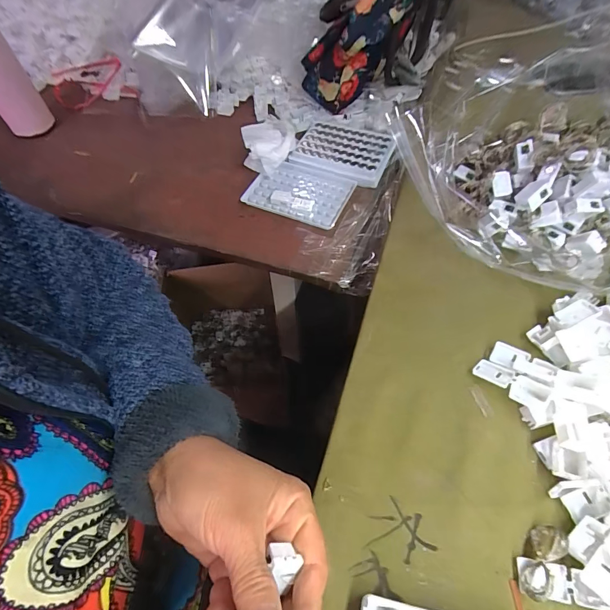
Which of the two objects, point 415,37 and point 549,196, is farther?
point 415,37

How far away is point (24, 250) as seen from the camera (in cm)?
23.7

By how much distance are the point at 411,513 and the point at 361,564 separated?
1.85 inches

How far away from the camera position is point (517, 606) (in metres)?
0.23

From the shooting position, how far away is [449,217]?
35.5cm

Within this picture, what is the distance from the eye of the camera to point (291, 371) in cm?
87.1

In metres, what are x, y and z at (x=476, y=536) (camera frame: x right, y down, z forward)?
(0.115, 0.155, 0.247)

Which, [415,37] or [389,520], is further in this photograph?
[415,37]

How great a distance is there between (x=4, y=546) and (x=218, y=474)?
11.1cm

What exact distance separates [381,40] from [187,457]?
49.3cm

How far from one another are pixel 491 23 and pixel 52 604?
3.227 ft

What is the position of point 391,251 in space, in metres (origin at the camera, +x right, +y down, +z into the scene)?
(0.090, -0.056, 0.383)

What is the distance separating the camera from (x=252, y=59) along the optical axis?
596 mm

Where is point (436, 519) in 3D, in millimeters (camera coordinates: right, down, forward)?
(90, 147, 253)

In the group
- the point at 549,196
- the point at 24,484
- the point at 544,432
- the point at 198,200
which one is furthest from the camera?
the point at 198,200

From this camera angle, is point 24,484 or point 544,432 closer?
point 24,484

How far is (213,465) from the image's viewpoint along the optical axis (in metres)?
0.22

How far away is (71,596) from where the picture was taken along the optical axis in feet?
0.68

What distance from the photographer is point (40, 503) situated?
8.06 inches

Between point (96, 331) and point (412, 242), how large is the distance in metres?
0.31

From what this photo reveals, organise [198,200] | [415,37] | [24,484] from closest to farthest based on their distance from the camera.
1. [24,484]
2. [198,200]
3. [415,37]

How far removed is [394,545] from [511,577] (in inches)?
2.92

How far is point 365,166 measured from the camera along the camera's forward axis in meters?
0.48
